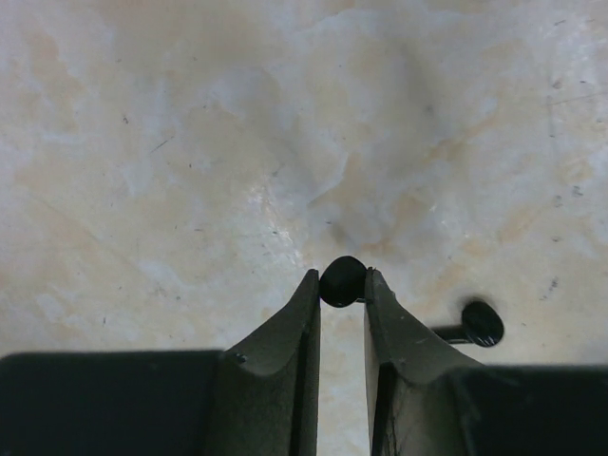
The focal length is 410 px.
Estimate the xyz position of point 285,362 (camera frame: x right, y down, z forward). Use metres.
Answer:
(-0.003, 0.022, 0.068)

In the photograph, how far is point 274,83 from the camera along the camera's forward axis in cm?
14.9

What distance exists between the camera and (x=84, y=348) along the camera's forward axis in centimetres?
22.1

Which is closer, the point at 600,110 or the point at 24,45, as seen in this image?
the point at 600,110

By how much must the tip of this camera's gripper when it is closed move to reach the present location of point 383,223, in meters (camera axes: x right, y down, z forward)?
(0.016, -0.021, 0.012)

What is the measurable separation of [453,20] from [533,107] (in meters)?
0.040

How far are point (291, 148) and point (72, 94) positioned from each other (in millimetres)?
89

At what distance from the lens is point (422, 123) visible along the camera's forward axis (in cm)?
14.3

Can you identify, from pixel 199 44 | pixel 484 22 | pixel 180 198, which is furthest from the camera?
pixel 180 198

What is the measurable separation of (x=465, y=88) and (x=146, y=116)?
0.119m

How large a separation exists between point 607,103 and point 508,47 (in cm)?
3.8

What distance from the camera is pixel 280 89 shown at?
15.0 cm

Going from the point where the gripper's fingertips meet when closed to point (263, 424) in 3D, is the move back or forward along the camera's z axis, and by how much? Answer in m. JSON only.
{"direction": "back", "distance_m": 0.098}

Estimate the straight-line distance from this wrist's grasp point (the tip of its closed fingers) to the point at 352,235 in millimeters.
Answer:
24

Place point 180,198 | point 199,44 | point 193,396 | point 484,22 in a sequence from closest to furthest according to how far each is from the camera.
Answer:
point 193,396 < point 484,22 < point 199,44 < point 180,198

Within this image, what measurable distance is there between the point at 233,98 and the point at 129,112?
0.043 m

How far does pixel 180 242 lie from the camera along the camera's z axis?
18.4 centimetres

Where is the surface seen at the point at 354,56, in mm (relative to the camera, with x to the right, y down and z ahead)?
(18, -59, 140)

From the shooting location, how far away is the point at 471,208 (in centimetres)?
15.0

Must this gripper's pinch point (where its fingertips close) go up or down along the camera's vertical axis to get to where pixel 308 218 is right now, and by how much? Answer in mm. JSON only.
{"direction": "up", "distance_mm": 23}

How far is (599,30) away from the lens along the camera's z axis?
12.0 cm

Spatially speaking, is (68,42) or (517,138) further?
(68,42)

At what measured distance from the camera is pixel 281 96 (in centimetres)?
15.0

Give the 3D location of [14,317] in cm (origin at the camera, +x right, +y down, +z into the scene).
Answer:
(-14.7, 4.6, 22.3)

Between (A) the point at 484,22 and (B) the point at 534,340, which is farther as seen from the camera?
(B) the point at 534,340

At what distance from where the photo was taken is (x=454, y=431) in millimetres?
39

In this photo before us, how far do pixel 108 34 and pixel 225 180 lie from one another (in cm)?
6.6
